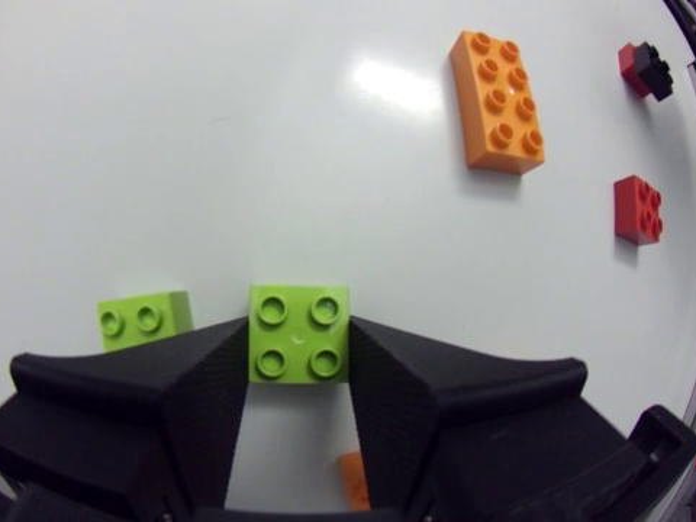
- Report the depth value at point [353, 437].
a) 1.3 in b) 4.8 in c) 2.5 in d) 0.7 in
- b)
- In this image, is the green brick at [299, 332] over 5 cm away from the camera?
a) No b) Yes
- b)
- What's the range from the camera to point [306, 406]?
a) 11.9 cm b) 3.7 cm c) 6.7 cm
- a)
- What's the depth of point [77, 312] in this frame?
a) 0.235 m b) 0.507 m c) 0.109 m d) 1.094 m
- c)
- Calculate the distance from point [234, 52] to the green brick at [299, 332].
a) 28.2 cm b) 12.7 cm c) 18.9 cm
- b)
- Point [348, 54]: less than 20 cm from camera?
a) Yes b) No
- a)
